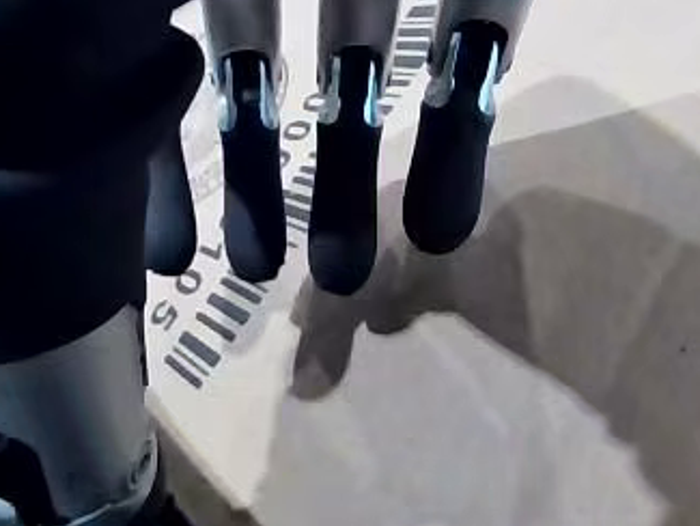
[INFO] more remote of pixel x=625, y=244 and pixel x=134, y=251: pixel x=625, y=244
[INFO] viewer distance to pixel x=102, y=473: 3.1 inches
[INFO] pixel x=694, y=492-pixel x=412, y=246 closer to camera: pixel x=694, y=492
[INFO] range to pixel x=642, y=419: 3.9 inches
[INFO] pixel x=617, y=453 camera depth: 3.8 inches
